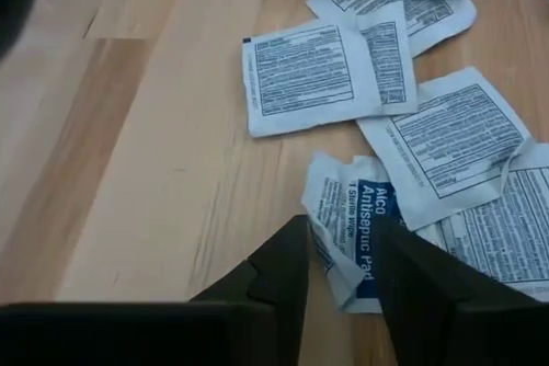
(1) Hey, how wide's the white packet @ 446,147? Reply in plain English.
Solution: It's about 4.9 centimetres across.
(2) How far from the camera would you say the white packet @ 446,147 is? Reply in plain English.
Solution: Estimated at 11.9 centimetres.
